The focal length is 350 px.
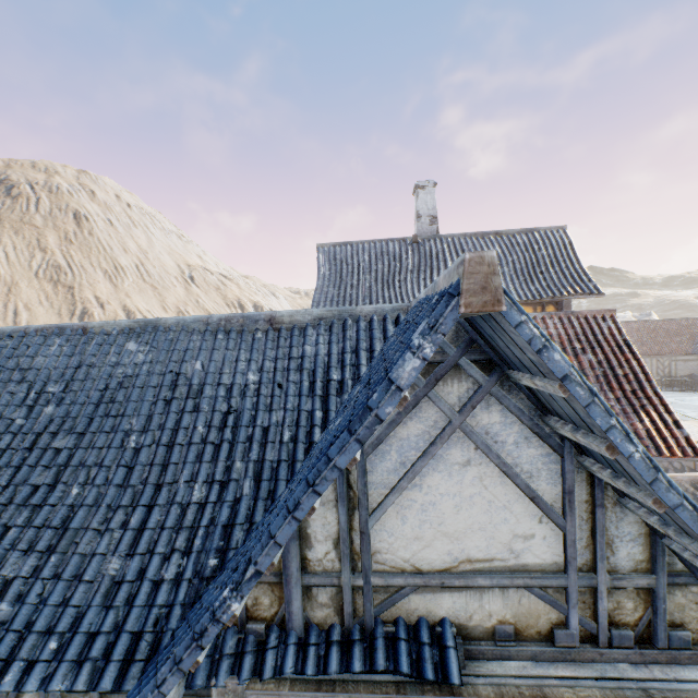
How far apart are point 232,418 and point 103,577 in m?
1.86

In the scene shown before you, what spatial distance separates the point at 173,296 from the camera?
6456cm

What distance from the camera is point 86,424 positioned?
445 cm

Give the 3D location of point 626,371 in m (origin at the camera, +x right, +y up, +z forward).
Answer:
(6.40, -0.52, 8.05)

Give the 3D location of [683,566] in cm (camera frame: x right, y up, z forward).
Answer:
(257, -167, 268)

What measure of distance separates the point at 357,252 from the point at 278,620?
43.5 feet

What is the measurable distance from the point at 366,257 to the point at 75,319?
5260cm

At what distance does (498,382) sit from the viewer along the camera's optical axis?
273 centimetres

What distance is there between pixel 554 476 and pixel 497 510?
0.52 metres

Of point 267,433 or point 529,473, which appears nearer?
point 529,473

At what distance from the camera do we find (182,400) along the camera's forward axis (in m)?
4.46

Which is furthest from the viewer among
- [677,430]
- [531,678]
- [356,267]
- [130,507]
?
[356,267]

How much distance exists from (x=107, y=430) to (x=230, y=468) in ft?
5.75

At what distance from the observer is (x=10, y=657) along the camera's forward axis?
2955 millimetres

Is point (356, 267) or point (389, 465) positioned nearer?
point (389, 465)

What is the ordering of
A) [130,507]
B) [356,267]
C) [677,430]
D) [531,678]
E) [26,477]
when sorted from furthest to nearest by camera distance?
[356,267]
[677,430]
[26,477]
[130,507]
[531,678]

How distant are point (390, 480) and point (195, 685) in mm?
2191

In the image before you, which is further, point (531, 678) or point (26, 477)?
point (26, 477)

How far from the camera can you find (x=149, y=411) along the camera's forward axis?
4434mm

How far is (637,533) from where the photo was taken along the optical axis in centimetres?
270

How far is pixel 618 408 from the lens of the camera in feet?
24.9

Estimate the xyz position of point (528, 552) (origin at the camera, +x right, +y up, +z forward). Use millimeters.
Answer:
(1425, -1615, 2771)

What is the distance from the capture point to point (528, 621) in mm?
2795
